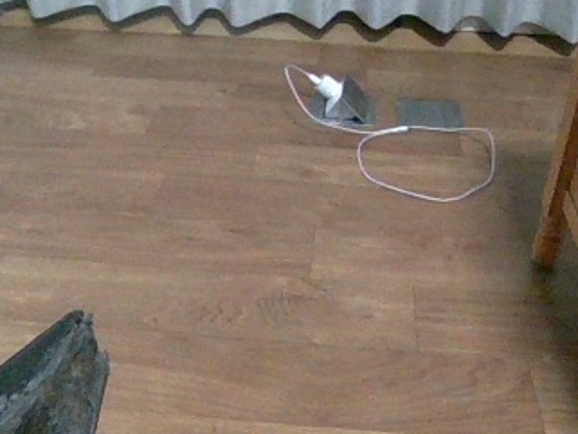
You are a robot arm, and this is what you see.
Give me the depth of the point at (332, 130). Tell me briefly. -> I'd estimate 1303mm.
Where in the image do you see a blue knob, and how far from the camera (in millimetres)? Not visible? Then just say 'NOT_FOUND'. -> NOT_FOUND
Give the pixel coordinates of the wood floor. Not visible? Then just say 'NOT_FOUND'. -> (105, 222)
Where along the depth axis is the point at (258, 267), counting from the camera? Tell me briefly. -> Estimated at 985mm.
